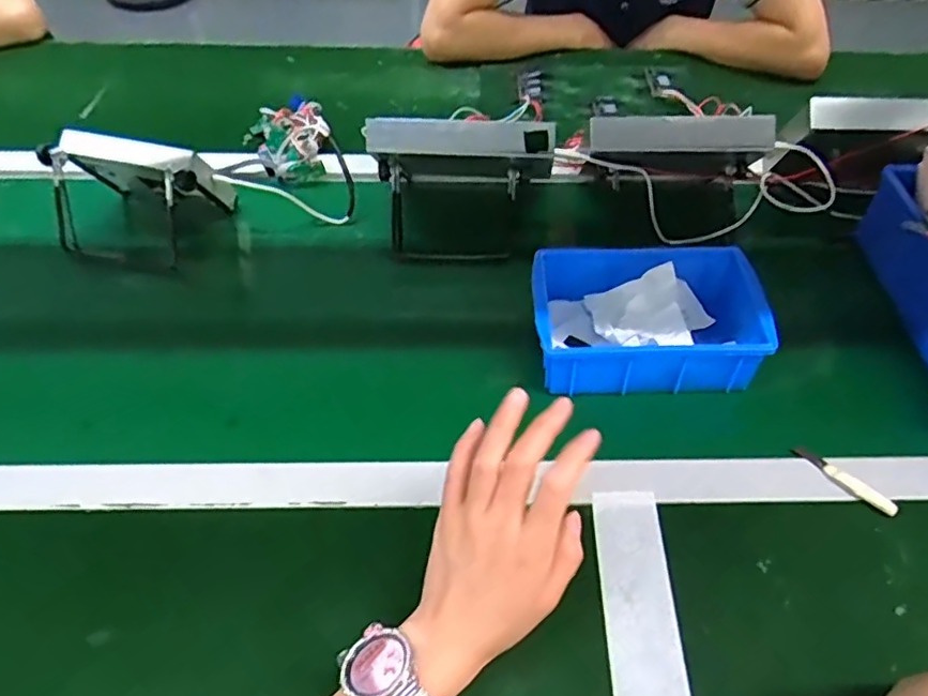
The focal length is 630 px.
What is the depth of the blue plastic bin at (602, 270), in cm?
57.5
